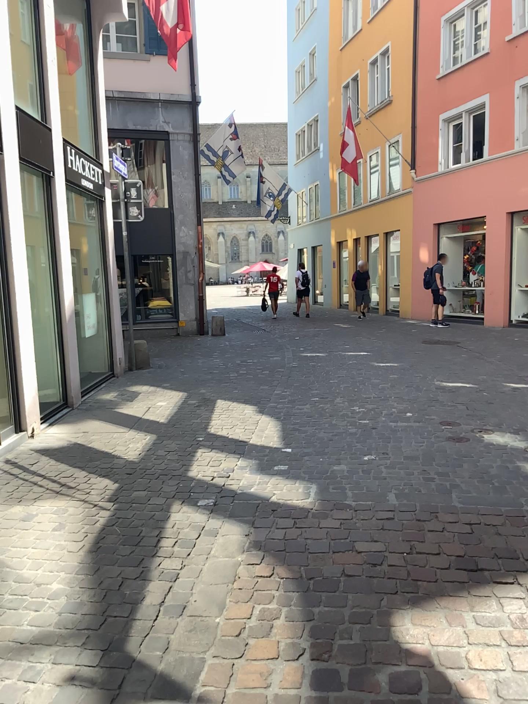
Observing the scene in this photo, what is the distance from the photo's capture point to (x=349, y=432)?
4844 millimetres

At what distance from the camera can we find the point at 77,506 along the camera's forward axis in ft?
11.3

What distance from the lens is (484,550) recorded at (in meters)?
2.73

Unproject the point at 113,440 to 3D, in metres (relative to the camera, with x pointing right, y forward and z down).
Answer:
(-1.25, 4.84, 0.74)

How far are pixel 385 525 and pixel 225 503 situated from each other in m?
0.95

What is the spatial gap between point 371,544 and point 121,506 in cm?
150

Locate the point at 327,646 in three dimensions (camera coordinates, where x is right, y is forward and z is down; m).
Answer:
(0.22, 2.08, 1.05)

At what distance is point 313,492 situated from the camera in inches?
140

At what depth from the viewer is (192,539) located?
3.00 meters

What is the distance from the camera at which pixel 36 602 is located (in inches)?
95.3

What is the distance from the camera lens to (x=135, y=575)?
2.65 meters

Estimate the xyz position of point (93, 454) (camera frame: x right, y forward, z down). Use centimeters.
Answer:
(-131, 448, 79)

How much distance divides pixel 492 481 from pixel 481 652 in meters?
1.76

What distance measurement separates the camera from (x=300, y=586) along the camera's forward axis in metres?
2.49

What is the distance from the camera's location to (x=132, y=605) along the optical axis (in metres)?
2.42

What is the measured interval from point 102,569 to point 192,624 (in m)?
0.63
